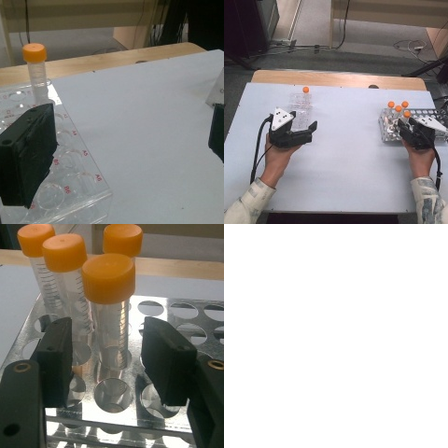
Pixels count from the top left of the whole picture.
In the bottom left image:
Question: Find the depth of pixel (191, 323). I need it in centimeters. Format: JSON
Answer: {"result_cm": 13.9}

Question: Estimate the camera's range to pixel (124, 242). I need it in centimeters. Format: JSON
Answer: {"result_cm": 10.2}

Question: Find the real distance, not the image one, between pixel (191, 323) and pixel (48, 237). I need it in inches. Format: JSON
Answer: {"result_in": 4.0}

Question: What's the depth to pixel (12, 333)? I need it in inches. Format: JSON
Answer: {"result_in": 8.8}

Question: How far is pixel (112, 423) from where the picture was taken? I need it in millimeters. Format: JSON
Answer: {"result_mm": 87}

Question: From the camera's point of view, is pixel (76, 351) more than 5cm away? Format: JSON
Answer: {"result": true}

